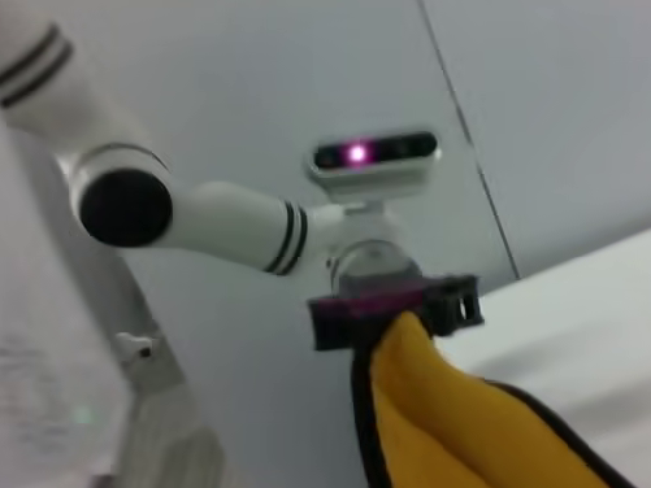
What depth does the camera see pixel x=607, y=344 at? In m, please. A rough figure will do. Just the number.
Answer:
0.68
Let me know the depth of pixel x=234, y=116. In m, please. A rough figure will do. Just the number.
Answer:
0.83
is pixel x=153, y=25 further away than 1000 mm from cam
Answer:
No
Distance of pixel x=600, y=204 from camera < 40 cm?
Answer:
No
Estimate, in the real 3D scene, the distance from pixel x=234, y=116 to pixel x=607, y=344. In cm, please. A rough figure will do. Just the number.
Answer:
43
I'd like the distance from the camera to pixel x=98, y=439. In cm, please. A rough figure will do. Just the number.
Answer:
30
